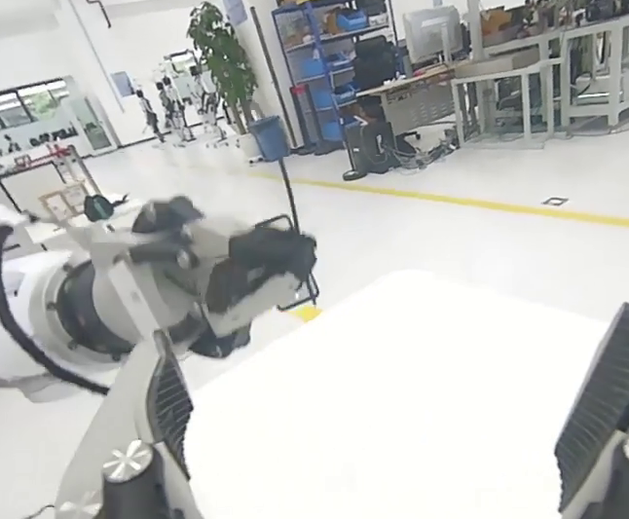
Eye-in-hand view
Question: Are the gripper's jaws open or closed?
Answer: Open

Question: Depth-wise, how much farther is the spot at pixel 305,78 than the table seen at 459,318?
Answer: 4.44 meters

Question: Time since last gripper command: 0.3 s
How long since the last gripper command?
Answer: 0.3 s

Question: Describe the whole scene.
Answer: A gripper's two jaws frame a blank white surface in a bright indoor workspace, with a white and black robot arm to the left. Behind them are a potted plant, blue shelving with bins, and cluttered workbenches. A yellow line runs across the pale floor.

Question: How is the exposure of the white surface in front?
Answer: Overexposed, almost pure white

